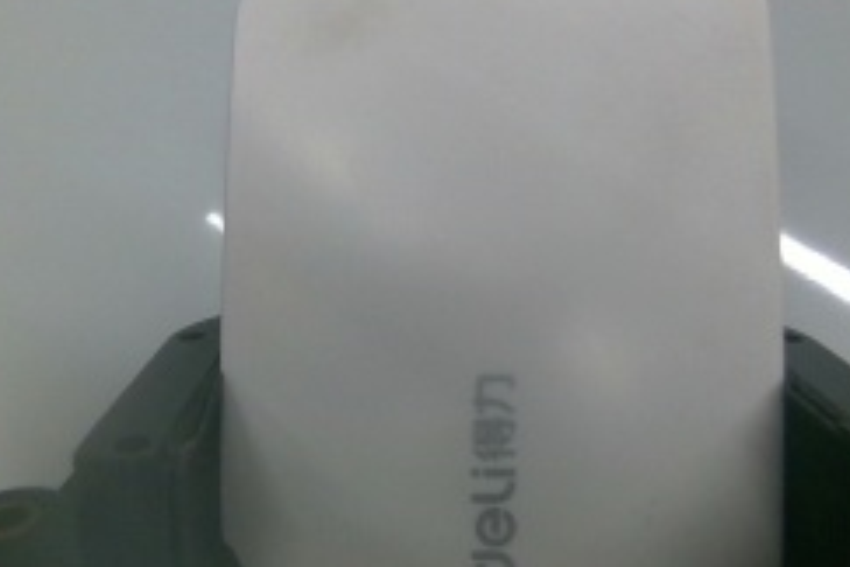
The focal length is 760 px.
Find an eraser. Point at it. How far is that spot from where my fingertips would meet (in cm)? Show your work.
Where the fingertips would meet: at (471, 362), depth ≈ 11.2 cm
Eraser: at (501, 337), depth ≈ 7.4 cm
Ahead = object depth - fingertip depth = 7.4 - 11.2 = -3.8 cm
Right of the fingertips ≈ 0.0 cm
Down from the fingertips ≈ -0.5 cm
Distance = sqrt(ahead^2 + right^2 + down^2) = sqrt((-3.8)^2 + 0.0^2 + (-0.5)^2) = 3.8 cm
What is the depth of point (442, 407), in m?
0.07
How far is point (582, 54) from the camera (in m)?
0.08
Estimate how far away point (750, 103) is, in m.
0.08
